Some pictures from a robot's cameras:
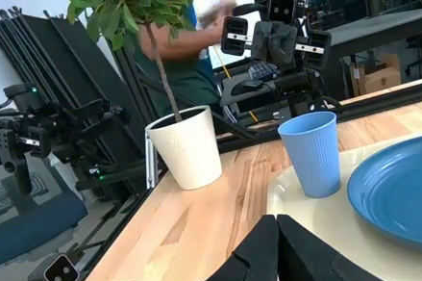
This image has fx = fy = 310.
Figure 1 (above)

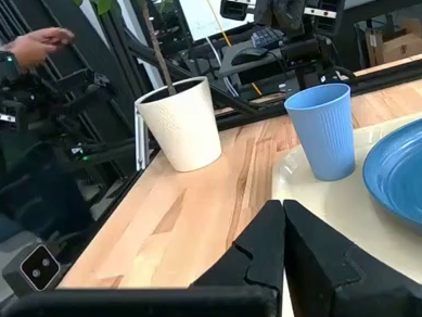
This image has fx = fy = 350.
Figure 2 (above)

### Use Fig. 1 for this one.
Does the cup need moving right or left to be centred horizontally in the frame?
left

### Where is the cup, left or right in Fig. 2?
right

